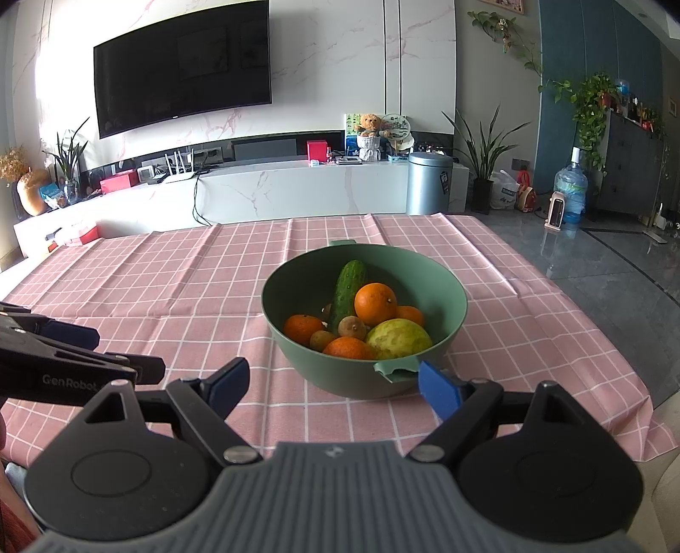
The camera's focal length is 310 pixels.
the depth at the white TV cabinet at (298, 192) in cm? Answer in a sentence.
From where the picture was taken, the white TV cabinet at (298, 192) is about 177.4 centimeters away.
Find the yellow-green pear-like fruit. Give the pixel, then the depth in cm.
(400, 340), 26.9 centimeters
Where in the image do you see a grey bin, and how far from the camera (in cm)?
(427, 183), 157.2 centimeters
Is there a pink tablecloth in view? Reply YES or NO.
YES
